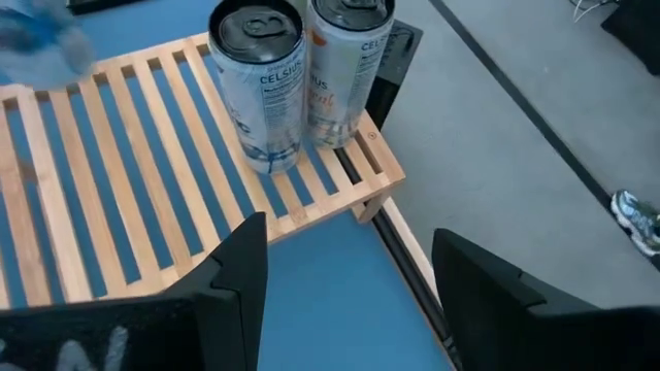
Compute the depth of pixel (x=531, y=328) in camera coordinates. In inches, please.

2.4 inches

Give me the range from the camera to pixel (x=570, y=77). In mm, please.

1801 millimetres

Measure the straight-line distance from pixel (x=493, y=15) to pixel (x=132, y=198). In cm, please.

220.4 centimetres

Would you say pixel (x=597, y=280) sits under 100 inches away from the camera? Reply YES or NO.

YES

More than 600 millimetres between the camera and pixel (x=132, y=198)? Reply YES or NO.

NO

